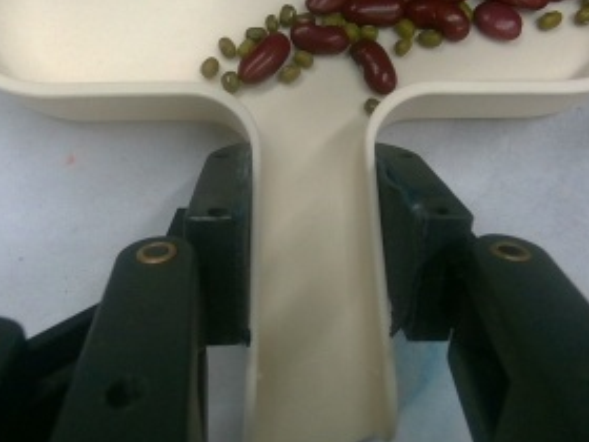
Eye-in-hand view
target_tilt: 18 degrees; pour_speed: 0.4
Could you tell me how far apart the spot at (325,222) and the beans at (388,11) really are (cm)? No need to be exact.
~5 centimeters
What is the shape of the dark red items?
Elongated and rounded, like kidneys.
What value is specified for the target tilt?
18 degrees.
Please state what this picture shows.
The picture shows a dark robotic gripper on either side of the narrow channel of a cream-coloured scoop or tray that holds red and green beans.
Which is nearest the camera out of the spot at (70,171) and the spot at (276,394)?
The spot at (276,394)
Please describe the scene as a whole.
A cream-coloured container with a narrow channel extends between two dark gripper fingers. Dark red beans and smaller green beans are gathered in its wider part at the top of the image. The surface beneath is pale, with a bluish tint.
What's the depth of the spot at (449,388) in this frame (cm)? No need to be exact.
~10 centimeters
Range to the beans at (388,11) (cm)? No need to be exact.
~11 centimeters
